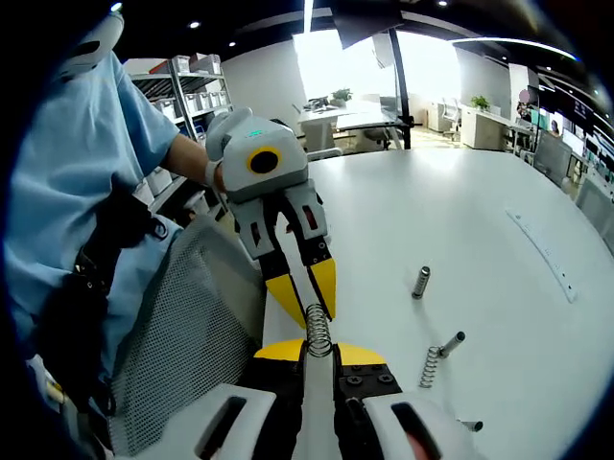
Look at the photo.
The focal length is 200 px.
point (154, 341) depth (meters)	0.160
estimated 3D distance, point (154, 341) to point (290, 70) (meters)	4.578
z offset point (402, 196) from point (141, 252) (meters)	0.274
